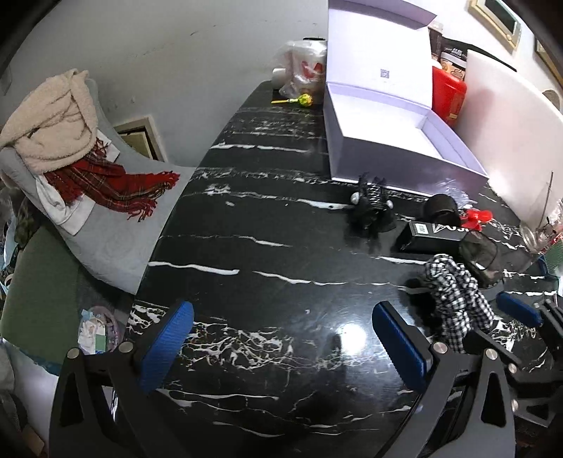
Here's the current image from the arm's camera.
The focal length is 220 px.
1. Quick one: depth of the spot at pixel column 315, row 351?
approximately 0.137 m
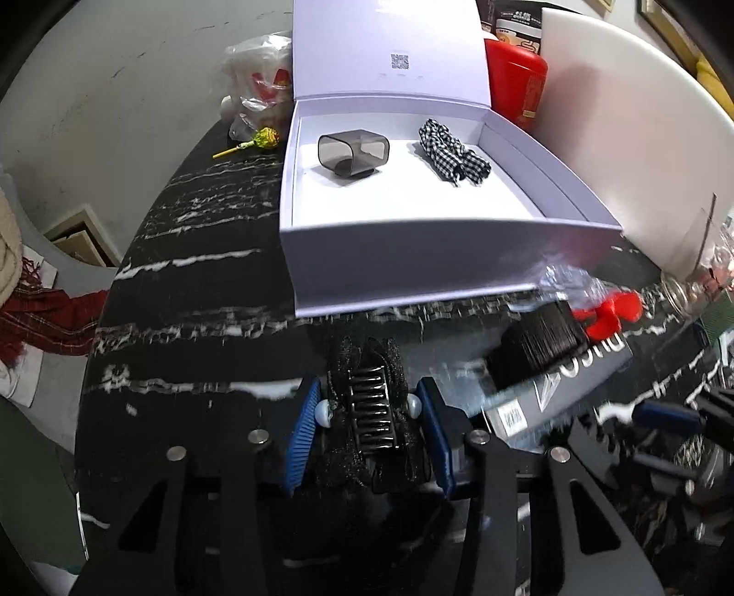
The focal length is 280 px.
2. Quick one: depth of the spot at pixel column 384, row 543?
approximately 0.089 m
